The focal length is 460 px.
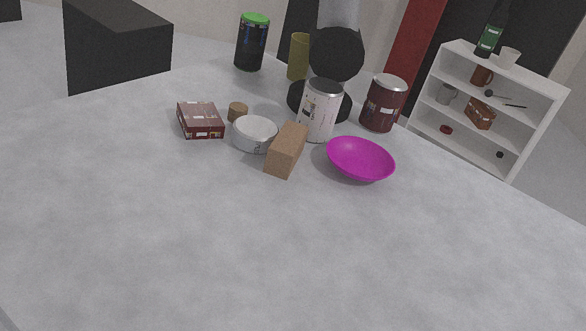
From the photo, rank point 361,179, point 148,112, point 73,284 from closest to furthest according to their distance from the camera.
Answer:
point 73,284 → point 361,179 → point 148,112

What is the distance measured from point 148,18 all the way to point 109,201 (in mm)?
1701

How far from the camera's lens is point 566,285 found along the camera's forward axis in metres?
0.720

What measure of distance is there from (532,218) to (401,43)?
211.0 cm

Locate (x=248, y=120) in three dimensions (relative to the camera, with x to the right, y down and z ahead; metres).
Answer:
(-0.081, -0.082, 0.834)

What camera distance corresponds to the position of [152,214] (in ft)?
2.107

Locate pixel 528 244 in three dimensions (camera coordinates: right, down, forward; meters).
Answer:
(0.401, 0.135, 0.783)

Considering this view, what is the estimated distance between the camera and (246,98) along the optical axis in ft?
3.187

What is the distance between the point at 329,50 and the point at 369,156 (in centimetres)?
21.4

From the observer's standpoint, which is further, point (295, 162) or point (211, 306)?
point (295, 162)

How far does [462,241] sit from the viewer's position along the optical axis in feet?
2.463

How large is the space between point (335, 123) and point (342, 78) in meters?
0.103

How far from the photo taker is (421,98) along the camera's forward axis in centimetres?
238.3

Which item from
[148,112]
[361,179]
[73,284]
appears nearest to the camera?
[73,284]

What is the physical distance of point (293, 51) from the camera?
3.432 feet

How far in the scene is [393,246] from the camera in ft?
2.304

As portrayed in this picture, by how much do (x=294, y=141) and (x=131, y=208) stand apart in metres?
0.286

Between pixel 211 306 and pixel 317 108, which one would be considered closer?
pixel 211 306

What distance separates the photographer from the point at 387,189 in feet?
2.685

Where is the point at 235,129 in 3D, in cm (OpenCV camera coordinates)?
(-10.0, -6.2, 80.4)

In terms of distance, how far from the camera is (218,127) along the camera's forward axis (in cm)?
81.1

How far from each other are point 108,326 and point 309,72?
0.623 m
